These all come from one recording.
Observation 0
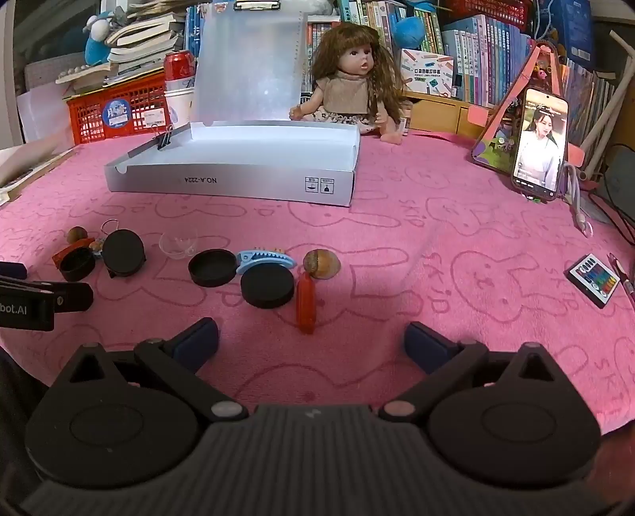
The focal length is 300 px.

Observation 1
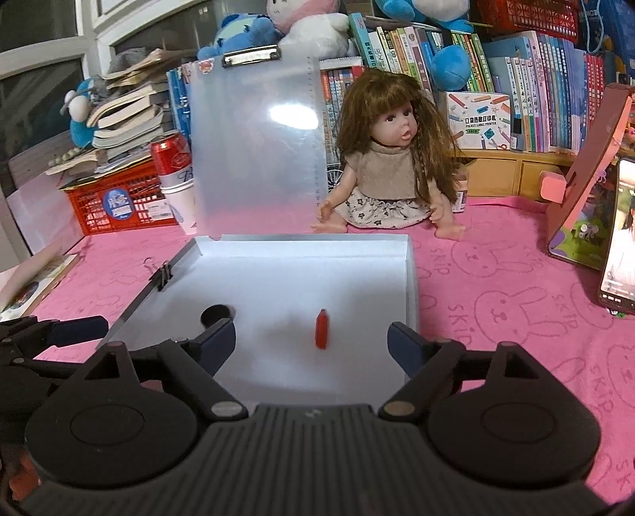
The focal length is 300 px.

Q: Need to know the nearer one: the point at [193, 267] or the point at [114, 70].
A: The point at [193, 267]
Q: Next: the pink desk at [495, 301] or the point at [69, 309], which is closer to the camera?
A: The pink desk at [495, 301]
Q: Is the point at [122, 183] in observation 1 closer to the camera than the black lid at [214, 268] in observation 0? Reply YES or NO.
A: NO
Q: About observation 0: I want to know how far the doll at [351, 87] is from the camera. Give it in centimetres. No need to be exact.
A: 49 cm
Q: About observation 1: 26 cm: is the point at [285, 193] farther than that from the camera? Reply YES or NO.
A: YES
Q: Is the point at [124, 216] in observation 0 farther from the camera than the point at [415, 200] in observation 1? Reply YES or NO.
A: NO
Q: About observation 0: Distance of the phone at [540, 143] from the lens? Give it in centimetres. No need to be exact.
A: 32 cm
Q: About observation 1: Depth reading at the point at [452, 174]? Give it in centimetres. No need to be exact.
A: 39 cm
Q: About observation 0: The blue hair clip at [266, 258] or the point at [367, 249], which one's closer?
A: The blue hair clip at [266, 258]
